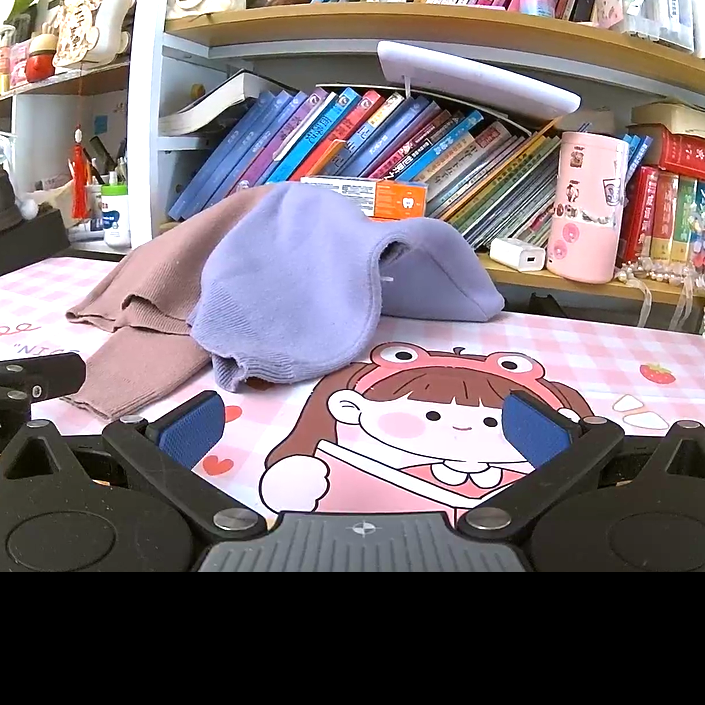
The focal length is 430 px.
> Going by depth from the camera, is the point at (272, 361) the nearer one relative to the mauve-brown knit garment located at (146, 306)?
Yes
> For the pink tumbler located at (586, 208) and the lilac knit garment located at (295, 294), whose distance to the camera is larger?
The pink tumbler
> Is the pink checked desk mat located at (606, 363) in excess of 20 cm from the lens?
Yes
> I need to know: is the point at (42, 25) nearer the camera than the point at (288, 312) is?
No
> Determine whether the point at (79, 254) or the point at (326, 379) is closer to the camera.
The point at (326, 379)
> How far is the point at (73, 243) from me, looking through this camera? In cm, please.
63.3 cm
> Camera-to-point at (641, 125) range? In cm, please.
49.4 cm
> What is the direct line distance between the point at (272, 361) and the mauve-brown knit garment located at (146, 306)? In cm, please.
14.2 cm
